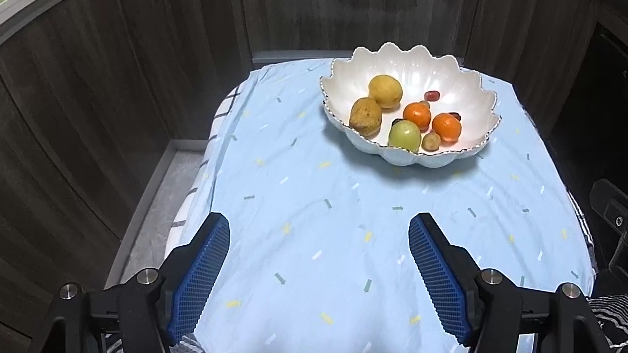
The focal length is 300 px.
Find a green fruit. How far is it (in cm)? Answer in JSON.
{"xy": [405, 134], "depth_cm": 39.6}
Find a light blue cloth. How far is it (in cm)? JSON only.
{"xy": [318, 319], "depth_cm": 26.2}
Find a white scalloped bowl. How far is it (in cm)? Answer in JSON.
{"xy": [418, 72], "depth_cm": 52.3}
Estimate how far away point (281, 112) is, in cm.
49.4
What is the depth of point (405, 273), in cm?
29.5
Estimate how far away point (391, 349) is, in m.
0.23
